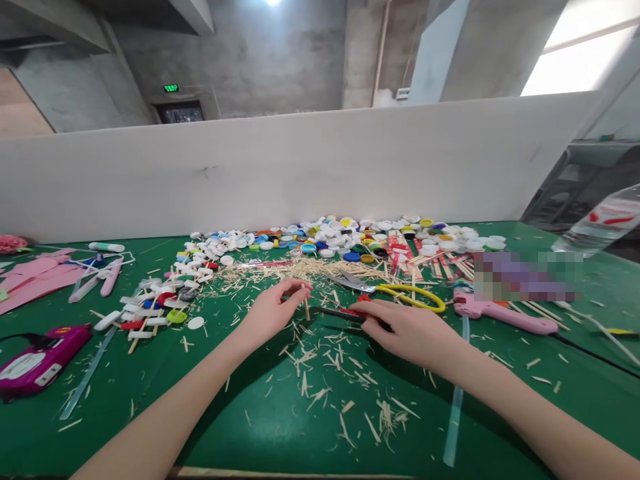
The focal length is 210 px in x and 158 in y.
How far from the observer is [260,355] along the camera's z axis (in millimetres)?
285

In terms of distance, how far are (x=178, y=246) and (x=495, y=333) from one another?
0.748 metres

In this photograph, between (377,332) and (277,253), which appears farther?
(277,253)

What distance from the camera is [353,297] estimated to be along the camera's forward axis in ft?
1.329

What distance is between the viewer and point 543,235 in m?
0.681

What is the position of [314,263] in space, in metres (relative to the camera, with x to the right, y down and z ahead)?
(-0.018, 0.074, 0.504)

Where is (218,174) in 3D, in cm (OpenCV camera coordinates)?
(-27.6, -23.5, 52.8)

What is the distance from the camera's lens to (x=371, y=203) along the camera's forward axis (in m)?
0.670

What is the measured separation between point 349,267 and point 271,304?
0.247m

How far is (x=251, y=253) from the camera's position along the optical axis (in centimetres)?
54.7

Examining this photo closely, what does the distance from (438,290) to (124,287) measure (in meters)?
0.658

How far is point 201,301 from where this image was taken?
37.1cm

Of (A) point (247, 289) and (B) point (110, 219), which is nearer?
(A) point (247, 289)

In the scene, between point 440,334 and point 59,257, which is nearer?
point 440,334

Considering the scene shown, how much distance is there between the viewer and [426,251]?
0.548 metres

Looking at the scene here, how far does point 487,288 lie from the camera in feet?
2.471

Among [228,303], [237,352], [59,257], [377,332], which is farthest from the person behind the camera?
[59,257]

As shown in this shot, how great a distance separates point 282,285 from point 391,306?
0.146 m

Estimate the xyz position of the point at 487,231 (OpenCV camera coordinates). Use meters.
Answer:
(0.477, -0.034, 0.714)

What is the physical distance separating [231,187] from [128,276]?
0.403 m

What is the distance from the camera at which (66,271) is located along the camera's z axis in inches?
17.15

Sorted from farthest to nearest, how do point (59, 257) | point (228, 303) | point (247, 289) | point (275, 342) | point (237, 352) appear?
point (59, 257)
point (247, 289)
point (228, 303)
point (275, 342)
point (237, 352)

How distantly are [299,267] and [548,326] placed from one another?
392 millimetres
